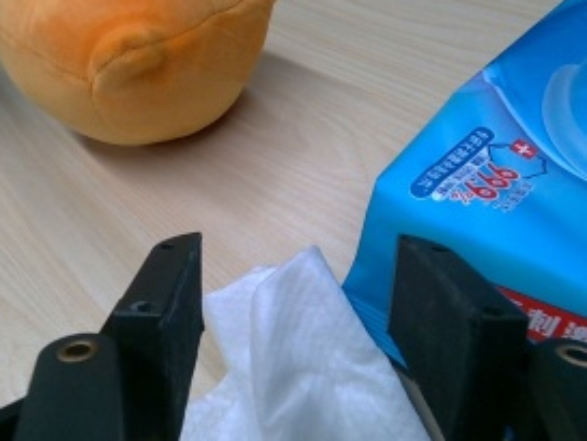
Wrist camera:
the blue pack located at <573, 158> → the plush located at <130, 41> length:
158 mm.
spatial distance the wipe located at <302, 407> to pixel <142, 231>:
120 mm.
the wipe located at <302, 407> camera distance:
138 mm.
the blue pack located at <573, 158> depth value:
140 mm.
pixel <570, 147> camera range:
143 mm.
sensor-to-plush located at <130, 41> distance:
181 mm.
